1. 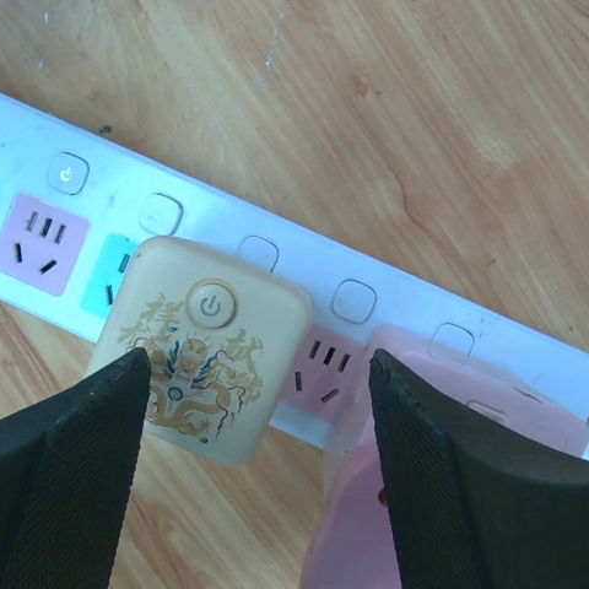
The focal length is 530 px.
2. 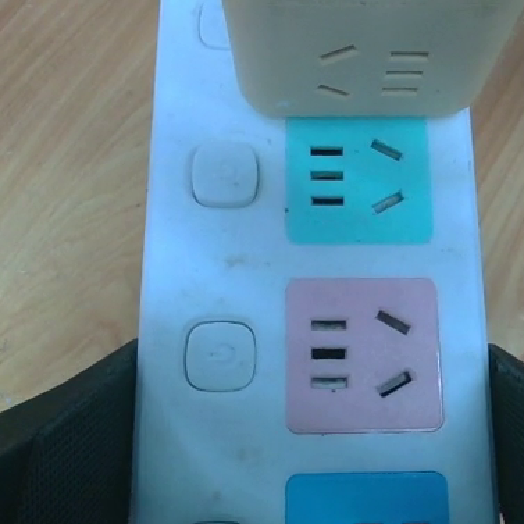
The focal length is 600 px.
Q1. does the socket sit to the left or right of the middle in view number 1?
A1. left

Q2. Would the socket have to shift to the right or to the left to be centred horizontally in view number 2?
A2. left

